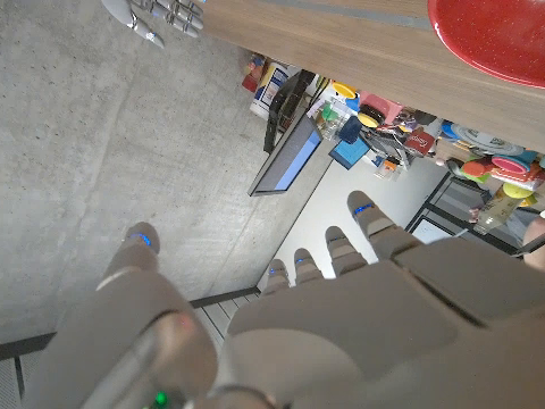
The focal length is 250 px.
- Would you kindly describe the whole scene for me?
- The view is tilted, with a large grey robotic hand reaching in from the bottom and part of another robotic hand at the top left. A wooden surface holding a speckled red dish runs along the top right, next to a plain grey concrete area. Further back there are a screen and a crowded assortment of colourful objects.
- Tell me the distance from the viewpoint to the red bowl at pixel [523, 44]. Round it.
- 27 centimetres.
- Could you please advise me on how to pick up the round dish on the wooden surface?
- Grip its rim gently and keep it level.
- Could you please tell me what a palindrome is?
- A palindrome is a word or phrase that reads the same forwards and backwards, such as "level".
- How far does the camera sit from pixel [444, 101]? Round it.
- 51 centimetres.
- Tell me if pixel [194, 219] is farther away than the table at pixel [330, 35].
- Yes.
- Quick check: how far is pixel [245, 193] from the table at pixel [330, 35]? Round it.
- 136 centimetres.
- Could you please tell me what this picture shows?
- It shows a grey robotic hand in a room with a concrete surface, a wooden tabletop, a screen and a jumble of colourful items.
